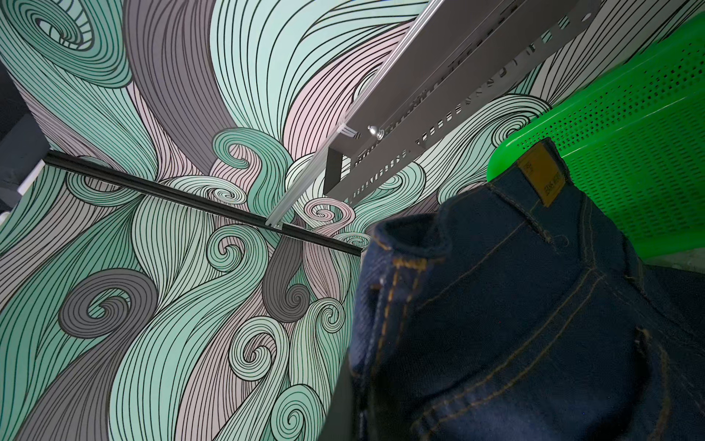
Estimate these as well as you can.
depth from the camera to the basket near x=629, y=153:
41.0 cm.
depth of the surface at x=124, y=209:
69.0 cm.
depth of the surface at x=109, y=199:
67.7 cm.
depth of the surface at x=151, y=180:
71.6 cm.
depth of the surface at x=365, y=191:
43.4 cm.
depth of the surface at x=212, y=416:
65.3 cm.
